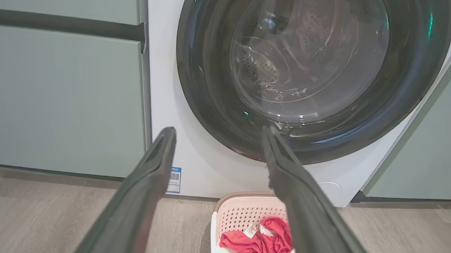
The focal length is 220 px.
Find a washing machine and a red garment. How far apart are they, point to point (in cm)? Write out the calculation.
Washing machine: pixel (304, 38), depth ≈ 43.5 cm
Red garment: pixel (263, 250), depth ≈ 53.5 cm
Difference across the image ≈ 49.3 cm
Depth difference = 53.5 - 43.5 = 10.0 cm
Total distance = √(difference across the image² + depth difference²) = √(49.3² + 10.0²) = 50.3 cm
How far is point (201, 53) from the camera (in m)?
0.406
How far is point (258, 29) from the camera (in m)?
0.422
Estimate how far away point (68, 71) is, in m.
0.440
